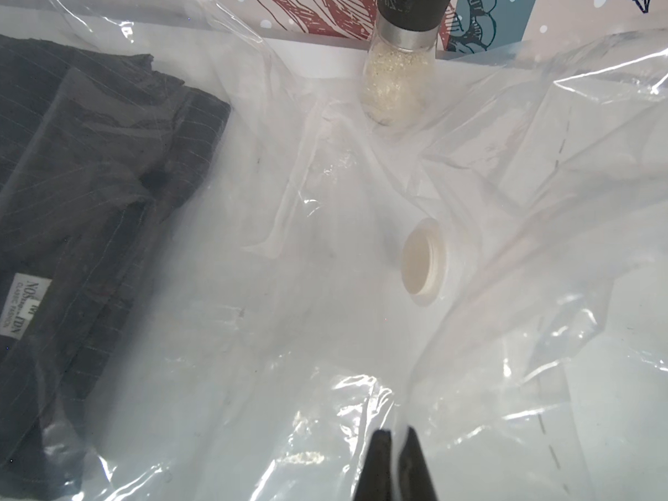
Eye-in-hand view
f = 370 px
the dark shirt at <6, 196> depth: 247 millimetres
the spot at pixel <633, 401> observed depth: 242 millimetres
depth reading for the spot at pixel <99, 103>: 304 millimetres
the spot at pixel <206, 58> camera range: 367 millimetres
